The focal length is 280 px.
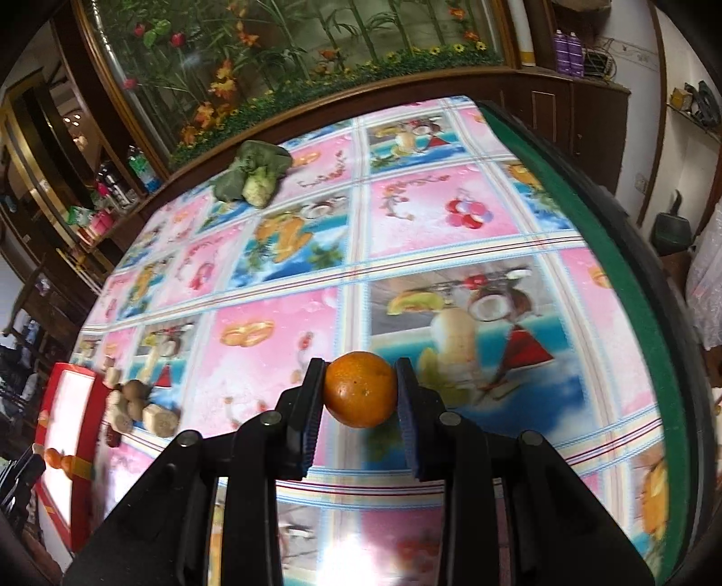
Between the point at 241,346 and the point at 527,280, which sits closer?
the point at 527,280

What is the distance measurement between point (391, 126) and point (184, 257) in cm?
35.6

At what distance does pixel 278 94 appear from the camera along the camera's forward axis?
94.9cm

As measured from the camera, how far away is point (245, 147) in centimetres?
31.7

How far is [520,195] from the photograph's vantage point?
0.210m

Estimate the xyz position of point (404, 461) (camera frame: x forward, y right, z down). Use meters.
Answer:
(0.120, 0.023, 0.082)

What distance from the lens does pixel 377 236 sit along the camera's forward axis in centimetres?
23.0

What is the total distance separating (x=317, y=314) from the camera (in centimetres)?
19.7

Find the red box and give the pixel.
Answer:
(68,419)

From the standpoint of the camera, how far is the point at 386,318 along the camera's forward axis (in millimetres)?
177

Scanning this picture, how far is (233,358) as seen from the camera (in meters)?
0.196

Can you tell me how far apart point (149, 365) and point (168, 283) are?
133 millimetres

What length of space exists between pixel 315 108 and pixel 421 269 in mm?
1060

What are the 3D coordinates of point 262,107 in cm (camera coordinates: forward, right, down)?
(98.3, -42.7, -85.3)

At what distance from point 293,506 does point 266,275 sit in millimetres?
192

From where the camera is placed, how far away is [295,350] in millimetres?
184

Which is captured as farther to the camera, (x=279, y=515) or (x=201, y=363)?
(x=201, y=363)

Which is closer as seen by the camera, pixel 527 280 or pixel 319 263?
pixel 527 280

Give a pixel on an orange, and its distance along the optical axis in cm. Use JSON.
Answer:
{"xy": [360, 392], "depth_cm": 10.2}
